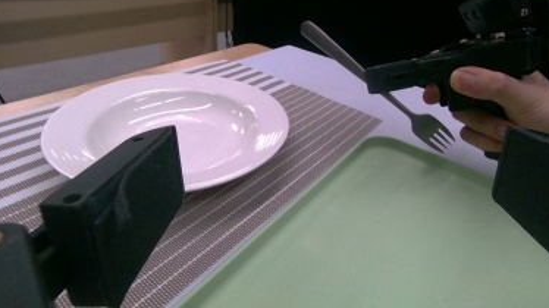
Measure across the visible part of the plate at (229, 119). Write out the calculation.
True span ≈ 20.8 cm
Opposite edges: (51, 115), (283, 144)
Span in the image = √((283 − 51)² + (144 − 115)²) = 234 px
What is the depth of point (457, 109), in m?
0.288
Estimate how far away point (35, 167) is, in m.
0.274
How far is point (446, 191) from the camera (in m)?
0.307
